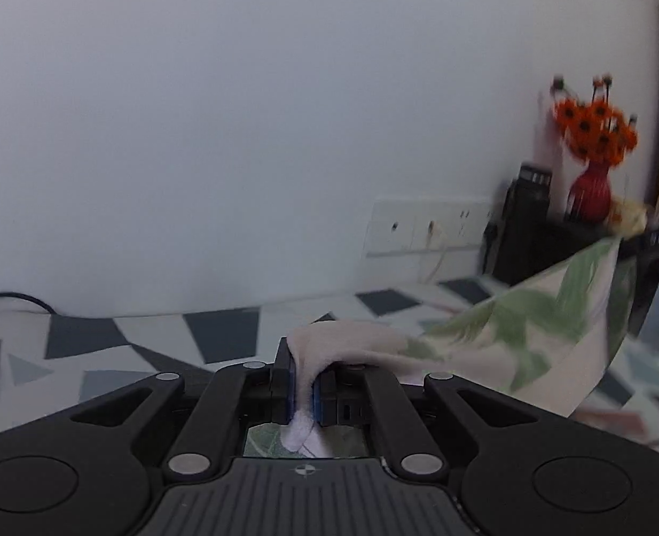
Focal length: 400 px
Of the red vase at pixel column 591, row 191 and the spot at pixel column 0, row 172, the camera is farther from the red vase at pixel column 591, row 191.
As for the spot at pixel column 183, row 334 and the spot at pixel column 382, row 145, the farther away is the spot at pixel column 382, row 145.
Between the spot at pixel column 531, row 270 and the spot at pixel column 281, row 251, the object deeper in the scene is the spot at pixel column 531, row 270.
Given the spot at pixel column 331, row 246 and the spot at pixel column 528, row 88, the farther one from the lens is the spot at pixel column 528, row 88.
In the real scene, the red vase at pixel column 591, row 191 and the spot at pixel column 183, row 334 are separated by 85.6 centimetres, point to point.
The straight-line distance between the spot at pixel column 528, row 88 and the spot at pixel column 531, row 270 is 37.9 centimetres.
